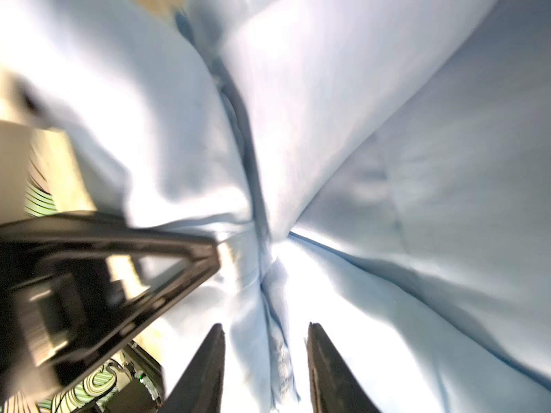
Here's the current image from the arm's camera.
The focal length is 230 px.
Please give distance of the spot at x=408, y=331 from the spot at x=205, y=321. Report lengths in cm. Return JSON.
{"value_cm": 9.5}
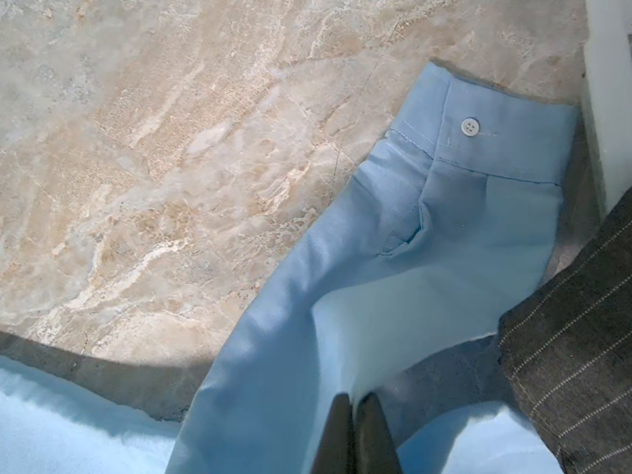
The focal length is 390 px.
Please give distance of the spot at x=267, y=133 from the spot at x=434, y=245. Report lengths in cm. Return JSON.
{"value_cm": 13.6}
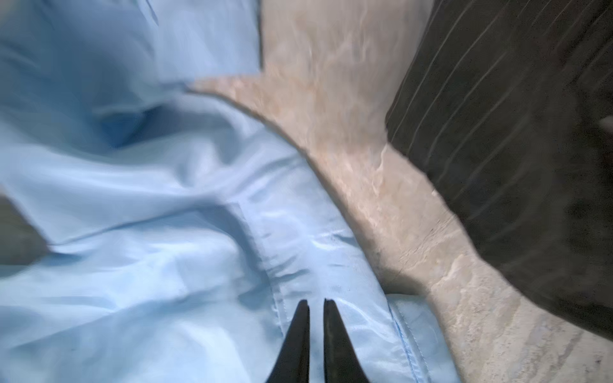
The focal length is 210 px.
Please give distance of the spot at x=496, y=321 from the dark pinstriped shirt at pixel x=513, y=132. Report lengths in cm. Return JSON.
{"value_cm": 18.9}
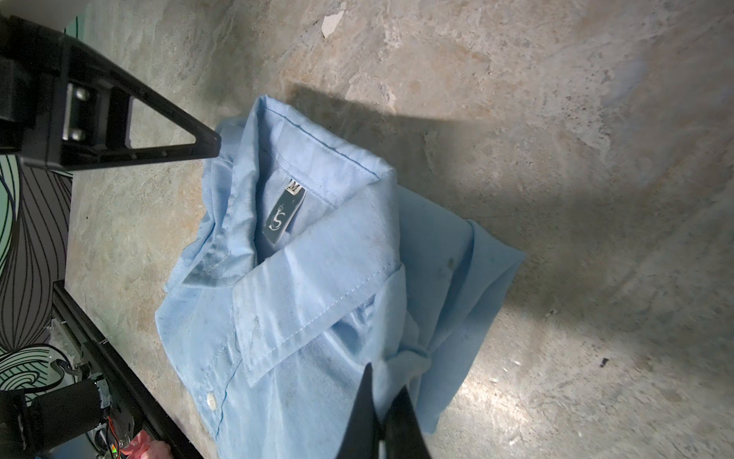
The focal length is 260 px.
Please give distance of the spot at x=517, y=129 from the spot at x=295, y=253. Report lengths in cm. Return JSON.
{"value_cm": 12.6}
